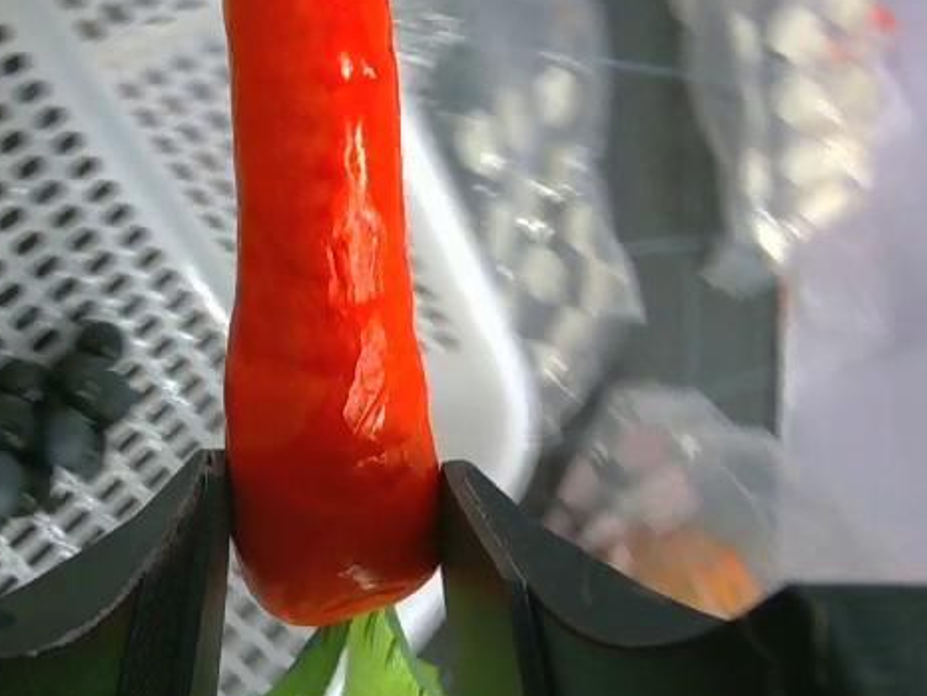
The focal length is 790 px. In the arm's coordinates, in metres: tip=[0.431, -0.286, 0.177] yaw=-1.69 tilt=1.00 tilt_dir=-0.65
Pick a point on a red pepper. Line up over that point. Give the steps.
Red pepper: at (333, 455)
Spot straight below the gripper: (337, 470)
Gap right in the image ≈ -0.013 m
Gap up in the image ≈ 0.006 m
Image right, in the arm's axes = (cos(yaw), sin(yaw)) = (cos(-1.69), sin(-1.69)) = (-0.119, -0.993)
Image up, in the arm's axes = (-sin(yaw), cos(yaw)) = (0.993, -0.119)
Move = gap right × image right + gap up × image up = -0.013 × (-0.119, -0.993) + 0.006 × (0.993, -0.119) = (0.008, 0.012) m
Target = tip + move = (0.431, -0.286) + (0.008, 0.012) = (0.439, -0.274) m
Distance to move = √(0.008² + 0.012²) = 0.014 m
Lined up already (within 0.02 m)? 0.014 < 0.02, so yes
